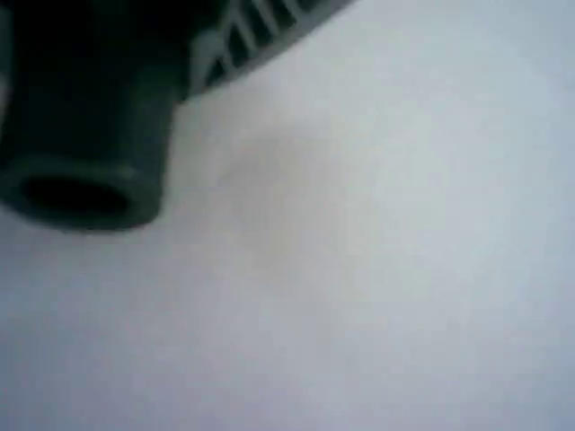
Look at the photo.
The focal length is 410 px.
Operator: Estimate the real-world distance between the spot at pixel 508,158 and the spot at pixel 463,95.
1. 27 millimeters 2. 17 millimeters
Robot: 1
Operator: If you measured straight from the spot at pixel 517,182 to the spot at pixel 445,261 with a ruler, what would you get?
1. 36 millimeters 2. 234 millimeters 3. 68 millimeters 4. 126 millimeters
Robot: 1
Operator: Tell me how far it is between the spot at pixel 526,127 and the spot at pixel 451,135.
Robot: 24 millimeters.
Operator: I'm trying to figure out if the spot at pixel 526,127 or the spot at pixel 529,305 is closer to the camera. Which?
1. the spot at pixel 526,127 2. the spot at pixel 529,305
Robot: 1
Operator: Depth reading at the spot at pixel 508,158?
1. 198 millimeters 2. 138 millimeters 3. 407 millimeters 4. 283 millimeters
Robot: 2
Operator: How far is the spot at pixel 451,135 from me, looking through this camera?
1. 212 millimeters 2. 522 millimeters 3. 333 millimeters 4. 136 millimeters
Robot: 4
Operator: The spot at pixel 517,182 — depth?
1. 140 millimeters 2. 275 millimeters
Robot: 1
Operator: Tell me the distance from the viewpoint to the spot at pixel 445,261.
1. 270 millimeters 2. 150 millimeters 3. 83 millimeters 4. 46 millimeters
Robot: 2
